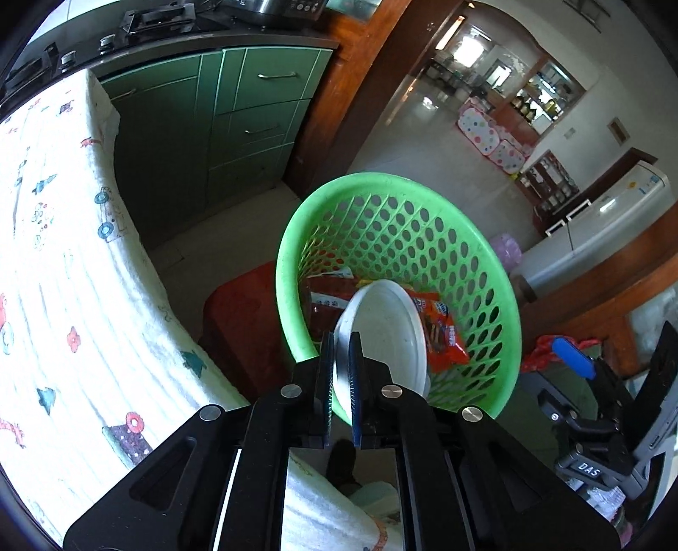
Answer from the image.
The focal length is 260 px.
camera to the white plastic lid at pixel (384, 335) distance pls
148 millimeters.
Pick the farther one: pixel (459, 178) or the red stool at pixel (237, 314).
Pixel (459, 178).
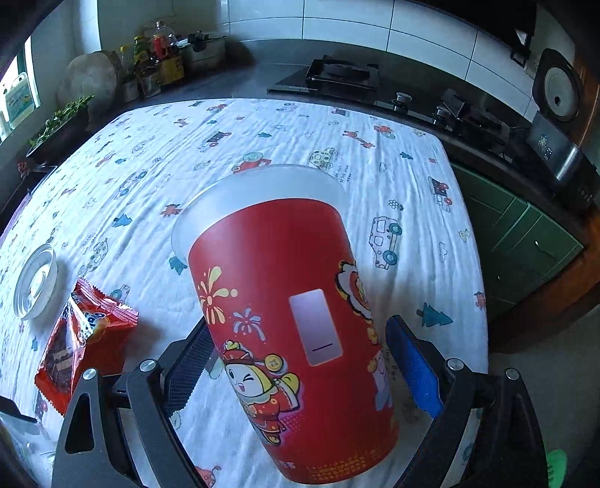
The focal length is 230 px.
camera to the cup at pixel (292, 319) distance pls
70 millimeters.
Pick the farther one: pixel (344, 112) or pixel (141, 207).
Pixel (344, 112).
